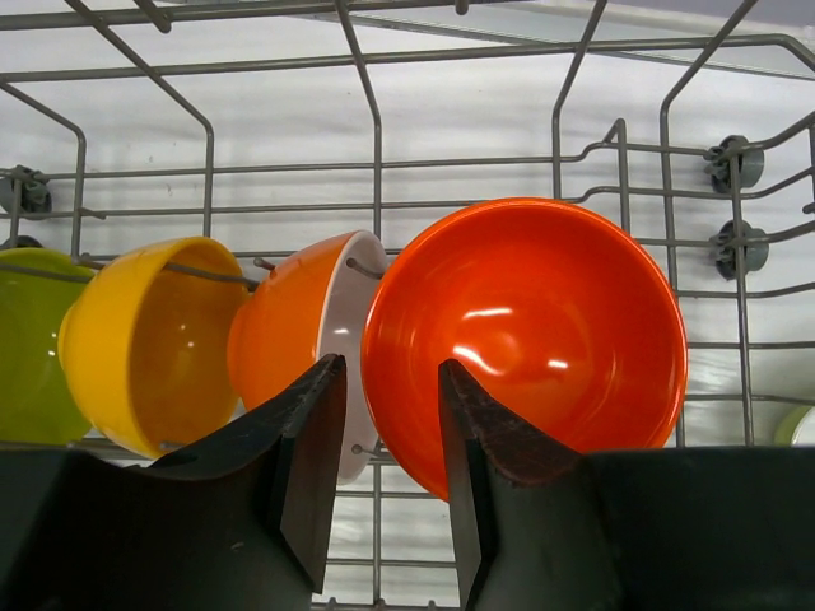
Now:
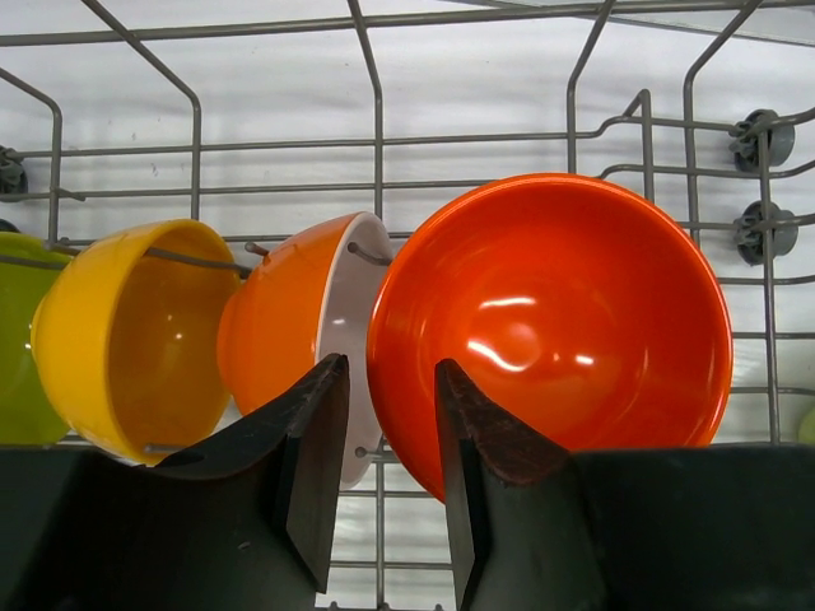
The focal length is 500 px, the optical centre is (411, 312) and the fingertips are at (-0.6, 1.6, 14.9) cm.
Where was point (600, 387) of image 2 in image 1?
[574, 389]
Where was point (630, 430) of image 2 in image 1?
[602, 428]
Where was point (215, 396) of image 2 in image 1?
[225, 398]
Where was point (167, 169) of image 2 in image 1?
[181, 190]
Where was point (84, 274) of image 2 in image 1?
[108, 286]
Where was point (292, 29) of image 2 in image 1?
[297, 66]
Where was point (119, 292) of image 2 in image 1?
[140, 303]
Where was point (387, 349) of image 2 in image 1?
[380, 354]
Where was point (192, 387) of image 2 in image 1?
[203, 391]
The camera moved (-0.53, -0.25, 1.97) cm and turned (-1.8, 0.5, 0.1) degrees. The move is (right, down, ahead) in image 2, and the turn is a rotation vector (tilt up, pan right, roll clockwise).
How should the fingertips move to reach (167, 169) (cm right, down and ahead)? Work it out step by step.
Match in image 1: (181, 190)
Lens distortion: small
Without the rotation = (181, 190) rotated by (1.8, -0.5, -0.1) degrees = (174, 173)
Shift in x = 174 - 167 = 7 px, too small to triangulate
Depth by eye ≈ 32.1 cm
Right of the camera ≈ -15.8 cm
Down from the camera ≈ -9.3 cm
Offset = (right, down, depth) - fingertips = (-15.8, -9.3, 32.1) - (-0.6, 1.6, 14.9) = (-15.2, -10.9, 17.2) cm
Would closing now pinch that exact spot? no
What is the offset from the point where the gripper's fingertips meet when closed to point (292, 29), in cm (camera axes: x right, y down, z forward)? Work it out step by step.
Match in image 1: (297, 66)
Lens distortion: small
Without the rotation = (297, 66) rotated by (1.8, -0.5, -0.1) degrees = (290, 46)
Shift in y = 46 - 29 = 17 px
Pixels from centre = 46 - 312 = -266 px
Depth = (focal length × move down - pixels from centre × move ahead) / shift = (500 × (-0.25) - (-266) × 1.97) / 17 = (-125 - (-524.02)) / 17 = 399.02 / 17 = 23.5 cm
Right of the camera ≈ -5.6 cm
Down from the camera ≈ -13.5 cm
Offset = (right, down, depth) - fingertips = (-5.6, -13.5, 23.5) - (-0.6, 1.6, 14.9) = (-5.0, -15.1, 8.6) cm
Would closing now pinch that exact spot? no
